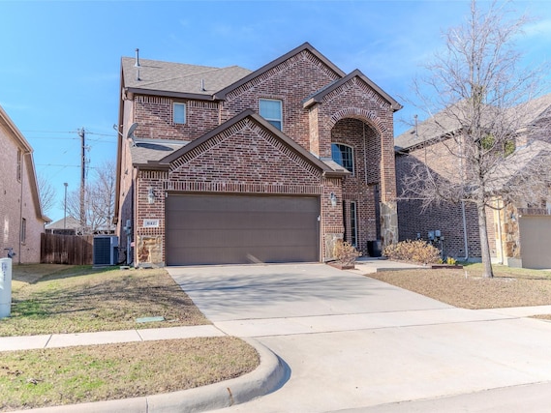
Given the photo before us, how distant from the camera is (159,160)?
1471 cm

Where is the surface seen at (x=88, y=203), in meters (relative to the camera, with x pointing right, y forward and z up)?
(-17.26, 42.08, 0.27)

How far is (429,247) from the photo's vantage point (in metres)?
16.5

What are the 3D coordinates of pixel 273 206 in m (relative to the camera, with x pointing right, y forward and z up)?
(-0.07, 16.36, 0.00)

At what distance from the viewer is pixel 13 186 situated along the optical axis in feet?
68.3

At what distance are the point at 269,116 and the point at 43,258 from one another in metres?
16.9

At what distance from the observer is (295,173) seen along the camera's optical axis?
16472 mm

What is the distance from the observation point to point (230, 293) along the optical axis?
1097 centimetres

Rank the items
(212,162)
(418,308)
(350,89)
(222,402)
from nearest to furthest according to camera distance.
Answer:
(222,402)
(418,308)
(212,162)
(350,89)

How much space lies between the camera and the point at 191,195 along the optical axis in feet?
50.2

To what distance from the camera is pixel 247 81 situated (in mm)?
18637

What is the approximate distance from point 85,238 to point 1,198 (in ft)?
24.3

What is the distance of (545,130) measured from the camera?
42.9ft

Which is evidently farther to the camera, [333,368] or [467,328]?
[467,328]

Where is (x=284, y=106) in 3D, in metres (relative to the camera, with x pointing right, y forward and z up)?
(0.37, 19.11, 4.22)

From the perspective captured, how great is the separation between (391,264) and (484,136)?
214 inches

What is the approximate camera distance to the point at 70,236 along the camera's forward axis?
85.9 ft

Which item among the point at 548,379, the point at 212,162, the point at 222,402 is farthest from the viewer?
the point at 212,162

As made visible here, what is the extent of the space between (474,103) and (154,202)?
34.0 ft

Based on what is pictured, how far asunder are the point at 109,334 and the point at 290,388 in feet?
11.1

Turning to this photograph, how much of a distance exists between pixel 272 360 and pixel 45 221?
89.0 feet

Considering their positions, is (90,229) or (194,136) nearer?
(194,136)

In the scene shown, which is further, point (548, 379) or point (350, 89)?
point (350, 89)
